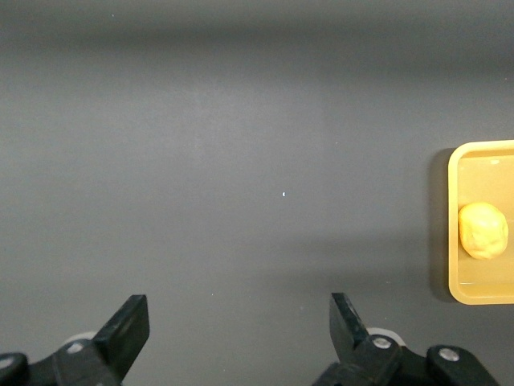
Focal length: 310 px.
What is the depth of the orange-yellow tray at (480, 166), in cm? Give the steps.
Physical size ~ 26.2 cm
Edge pixels: (481, 142), (481, 303)
Size in pixels = 303 - 142 = 161 px
Distance = focal length * physical size / size in pixels = 310 * 26.2 / 161 = 50.4 cm
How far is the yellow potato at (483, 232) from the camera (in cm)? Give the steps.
Physical size ~ 8.9 cm
Edge pixels: (483, 202), (483, 259)
Size in pixels = 259 - 202 = 57 px
Distance = focal length * physical size / size in pixels = 310 * 8.9 / 57 = 48.4 cm
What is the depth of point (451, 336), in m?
0.537
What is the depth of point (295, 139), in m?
0.524
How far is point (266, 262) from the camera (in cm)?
54.3
